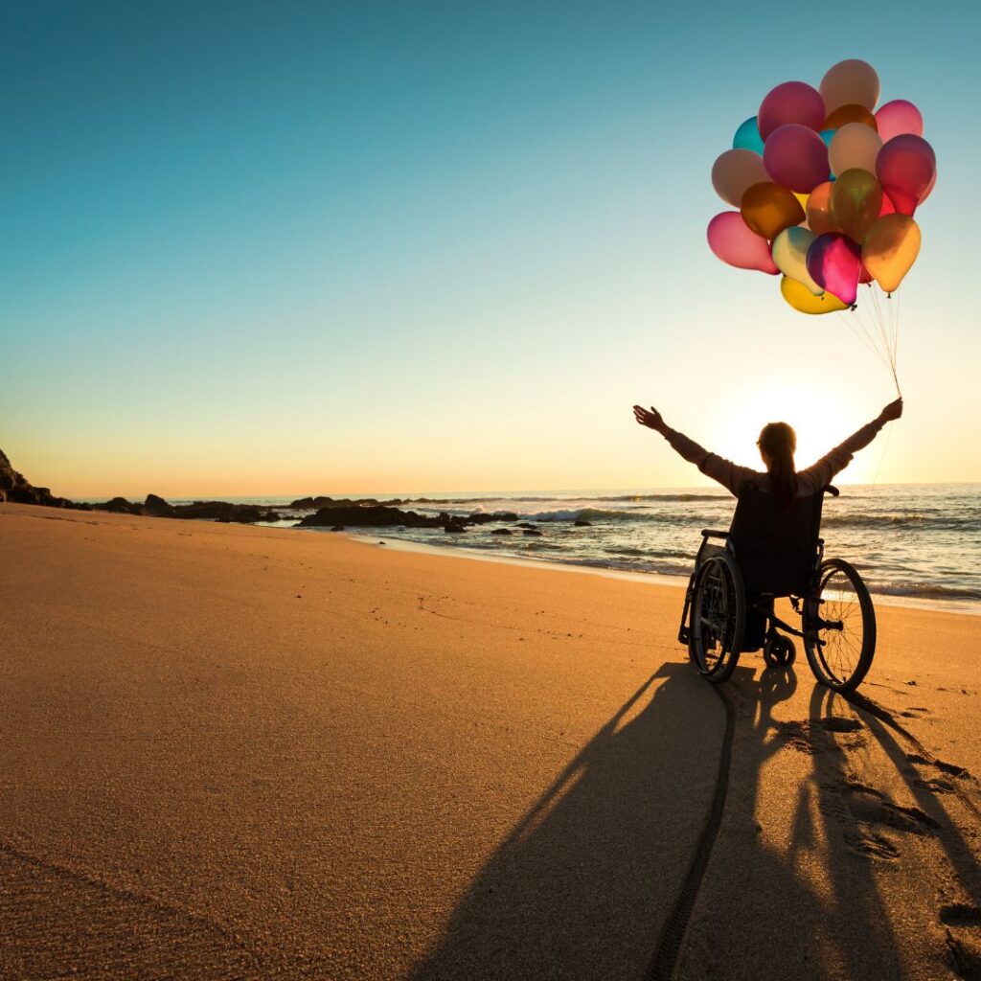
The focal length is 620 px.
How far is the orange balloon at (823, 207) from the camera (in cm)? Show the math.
Endpoints: (818, 185), (823, 233)
Real size ≈ 34.6 cm
Size in pixels = √((823 − 818)² + (233 − 185)²) = 48 px
Depth = focal length × real size ÷ size in pixels = 620 × 34.6 ÷ 48 = 446.9 cm
